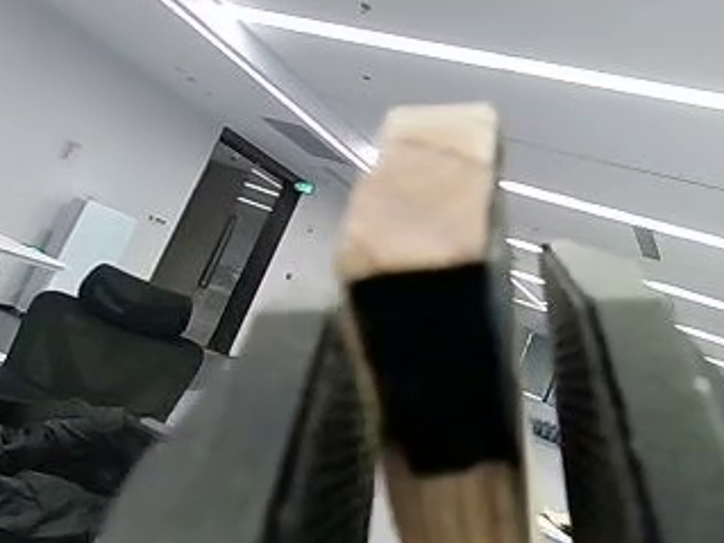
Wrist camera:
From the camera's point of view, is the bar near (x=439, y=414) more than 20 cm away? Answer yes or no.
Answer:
no
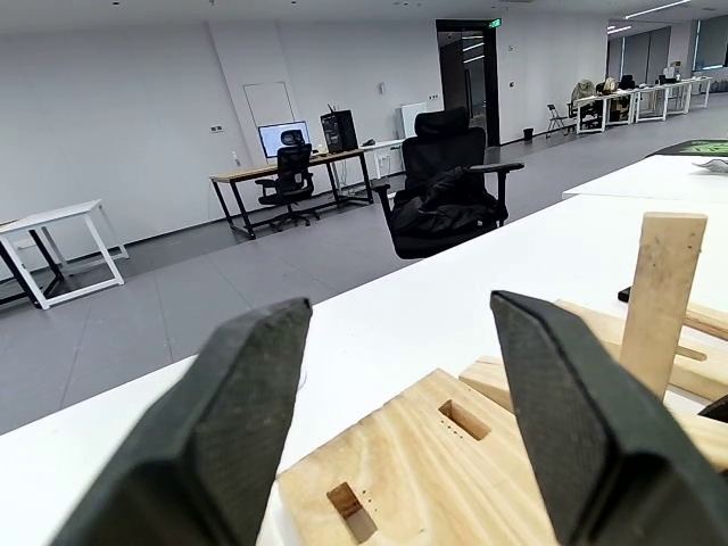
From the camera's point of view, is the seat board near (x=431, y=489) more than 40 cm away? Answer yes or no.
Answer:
no
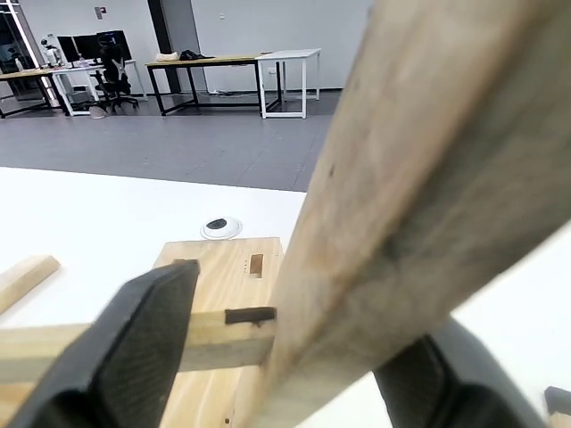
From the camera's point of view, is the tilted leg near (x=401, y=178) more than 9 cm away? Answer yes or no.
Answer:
no
